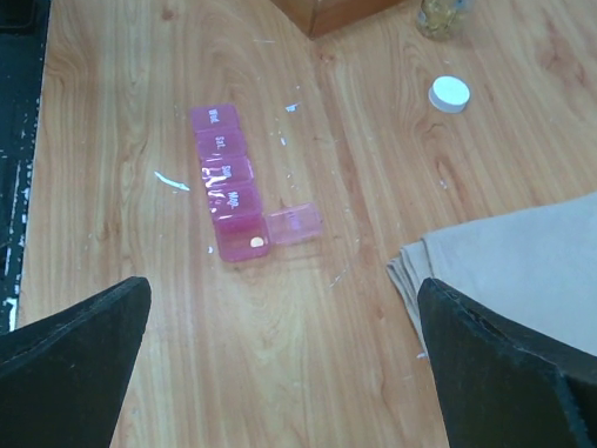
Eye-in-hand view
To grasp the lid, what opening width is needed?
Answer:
2.8cm
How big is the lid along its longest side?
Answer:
I'd say 4.2cm.
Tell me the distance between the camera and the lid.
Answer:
It's 35.4cm away.
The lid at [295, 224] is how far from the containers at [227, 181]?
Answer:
That's roughly 6.5cm.
